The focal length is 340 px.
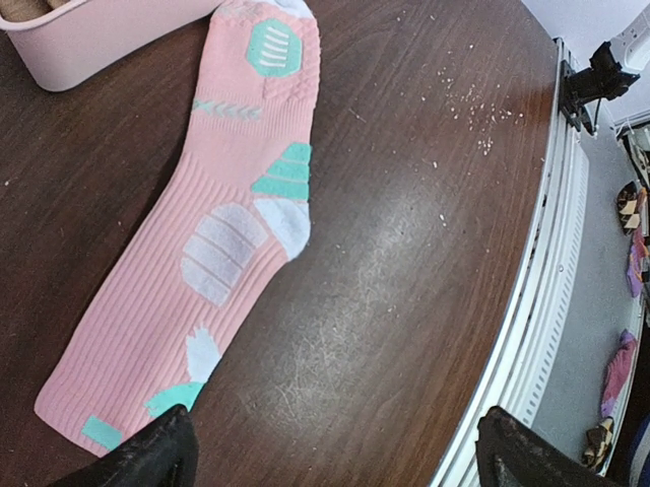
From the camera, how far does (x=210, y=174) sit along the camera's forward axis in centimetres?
20.2

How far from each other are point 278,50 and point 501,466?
0.287m

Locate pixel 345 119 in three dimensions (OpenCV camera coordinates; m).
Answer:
(0.010, -0.111, 0.266)

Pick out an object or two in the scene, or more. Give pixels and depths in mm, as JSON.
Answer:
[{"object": "pink tray", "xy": [91, 46], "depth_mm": 157}, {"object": "pink sock", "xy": [218, 233], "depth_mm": 200}]

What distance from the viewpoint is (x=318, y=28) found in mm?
268

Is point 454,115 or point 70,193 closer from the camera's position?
point 70,193

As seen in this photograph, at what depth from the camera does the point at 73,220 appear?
0.170 meters

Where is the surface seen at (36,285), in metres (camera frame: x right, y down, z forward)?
(-0.182, 0.019, 0.154)

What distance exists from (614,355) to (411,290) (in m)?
0.524

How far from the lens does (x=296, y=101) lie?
0.238 metres

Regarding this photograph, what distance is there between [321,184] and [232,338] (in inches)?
4.97

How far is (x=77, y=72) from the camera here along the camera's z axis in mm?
164

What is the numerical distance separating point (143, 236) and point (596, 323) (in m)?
0.607

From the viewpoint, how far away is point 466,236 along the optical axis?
1.022 ft

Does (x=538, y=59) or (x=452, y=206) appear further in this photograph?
(x=538, y=59)

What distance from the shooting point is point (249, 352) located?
21.1 centimetres

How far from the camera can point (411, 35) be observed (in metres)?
0.324

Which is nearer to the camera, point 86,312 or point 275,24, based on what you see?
point 86,312
